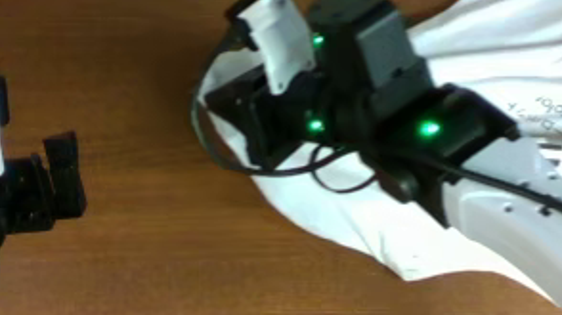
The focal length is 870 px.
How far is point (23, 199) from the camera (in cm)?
67.2
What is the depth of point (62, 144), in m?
0.681
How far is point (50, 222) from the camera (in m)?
0.680
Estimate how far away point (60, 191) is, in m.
0.691
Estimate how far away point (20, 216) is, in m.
0.679
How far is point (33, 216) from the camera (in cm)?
67.8
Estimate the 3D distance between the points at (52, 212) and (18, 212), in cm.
2.6
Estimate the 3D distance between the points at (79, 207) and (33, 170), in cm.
5.4
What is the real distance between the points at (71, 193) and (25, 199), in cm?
3.7
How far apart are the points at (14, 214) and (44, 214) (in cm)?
2.3
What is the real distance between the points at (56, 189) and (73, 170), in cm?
2.2
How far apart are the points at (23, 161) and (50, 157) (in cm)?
3.1
